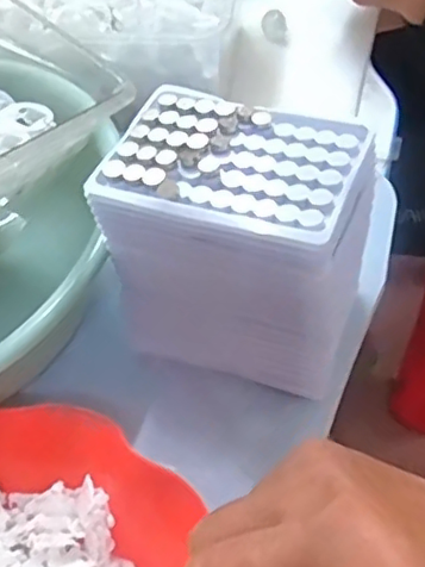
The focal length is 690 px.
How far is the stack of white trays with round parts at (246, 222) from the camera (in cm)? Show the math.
Edges: (84, 191), (364, 250)
Actual span ≈ 16.7 cm
Span in the image = √((364 − 84)² + (250 − 191)²) = 286 px
Distance from the camera = focal length × actual span ÷ span in the image = 690 × 16.7 ÷ 286 = 40.3 cm
